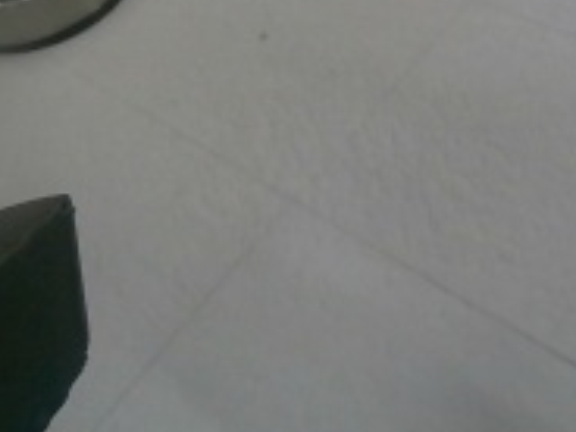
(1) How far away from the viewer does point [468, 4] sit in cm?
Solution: 21.3 cm from the camera.
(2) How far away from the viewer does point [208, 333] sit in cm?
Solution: 17.3 cm from the camera.
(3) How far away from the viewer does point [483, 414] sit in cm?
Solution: 14.7 cm from the camera.
